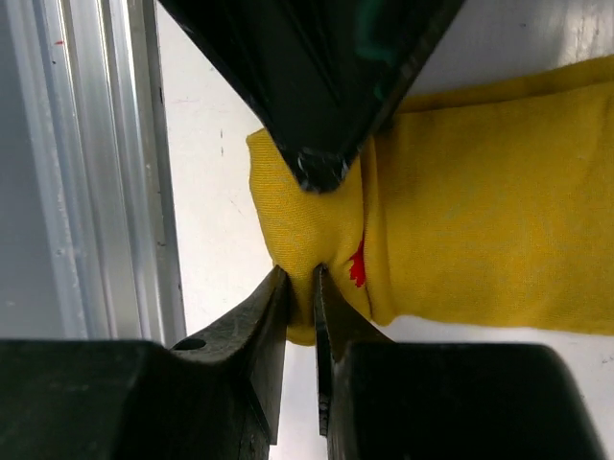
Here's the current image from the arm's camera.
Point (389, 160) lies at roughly 6 in from the camera.
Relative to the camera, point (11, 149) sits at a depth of 9 in.
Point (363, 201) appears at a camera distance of 5 in.
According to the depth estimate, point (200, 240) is 8 in from the camera.
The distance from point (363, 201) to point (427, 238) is 1 in.
